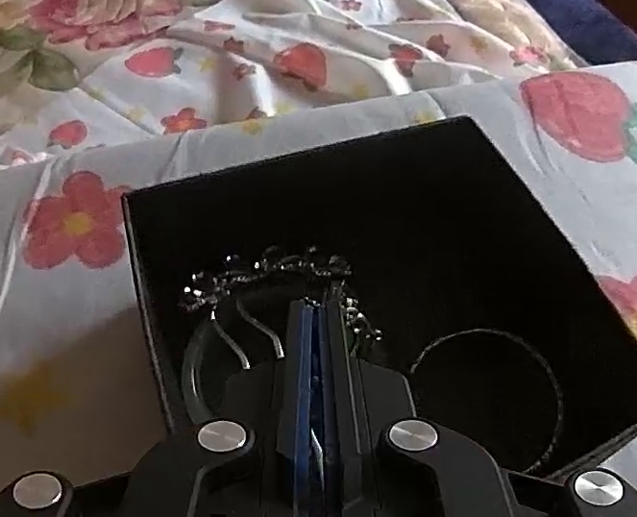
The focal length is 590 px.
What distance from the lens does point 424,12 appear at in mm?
839

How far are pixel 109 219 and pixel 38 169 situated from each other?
0.053 metres

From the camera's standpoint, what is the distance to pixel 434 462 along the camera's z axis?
0.077m

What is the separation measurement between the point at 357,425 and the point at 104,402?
0.137 meters

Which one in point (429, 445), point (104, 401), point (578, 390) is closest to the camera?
point (429, 445)

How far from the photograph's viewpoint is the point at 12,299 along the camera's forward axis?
0.716ft

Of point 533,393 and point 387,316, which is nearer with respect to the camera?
point 533,393

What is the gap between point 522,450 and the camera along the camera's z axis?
0.605ft

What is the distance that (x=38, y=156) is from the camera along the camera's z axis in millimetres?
641

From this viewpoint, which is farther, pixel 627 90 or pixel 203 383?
pixel 627 90

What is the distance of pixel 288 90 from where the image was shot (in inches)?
28.01

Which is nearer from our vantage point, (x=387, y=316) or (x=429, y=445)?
(x=429, y=445)

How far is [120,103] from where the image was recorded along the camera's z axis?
702 millimetres

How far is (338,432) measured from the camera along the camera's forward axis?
8.7 cm

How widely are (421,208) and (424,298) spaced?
0.112 ft

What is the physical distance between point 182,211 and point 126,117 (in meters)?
0.557

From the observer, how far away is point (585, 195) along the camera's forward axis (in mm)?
264

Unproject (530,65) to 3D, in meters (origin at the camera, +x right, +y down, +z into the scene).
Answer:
(0.275, -0.240, 0.695)

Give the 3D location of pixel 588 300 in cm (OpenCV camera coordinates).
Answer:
(8.1, 1.5, 16.6)

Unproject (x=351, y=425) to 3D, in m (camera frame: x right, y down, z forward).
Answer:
(0.005, 0.026, 0.089)

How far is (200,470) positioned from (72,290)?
0.170 metres

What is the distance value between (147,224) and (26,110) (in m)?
0.630

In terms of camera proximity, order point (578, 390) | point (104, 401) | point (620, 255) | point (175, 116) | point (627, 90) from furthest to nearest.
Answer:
point (175, 116) > point (627, 90) > point (620, 255) > point (104, 401) > point (578, 390)
